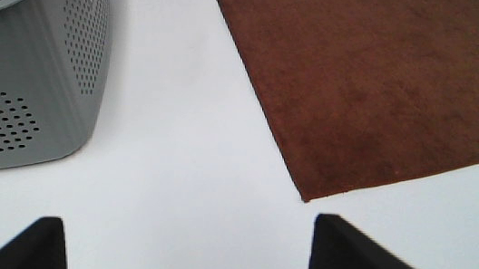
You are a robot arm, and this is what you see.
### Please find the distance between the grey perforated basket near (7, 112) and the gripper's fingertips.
My estimate: 315 millimeters.

